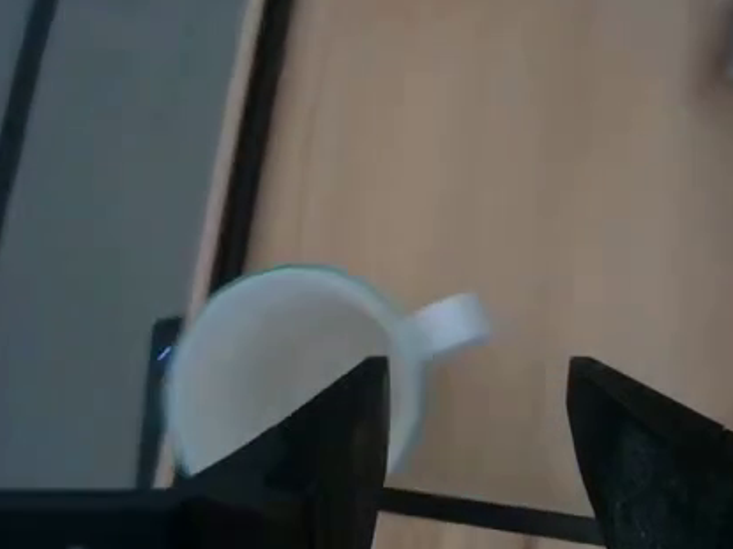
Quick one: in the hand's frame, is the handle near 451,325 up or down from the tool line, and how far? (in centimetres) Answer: 2.2 cm down
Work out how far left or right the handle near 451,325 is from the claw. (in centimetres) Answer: 0.6 cm left
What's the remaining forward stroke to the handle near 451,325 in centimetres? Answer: 8.0 cm
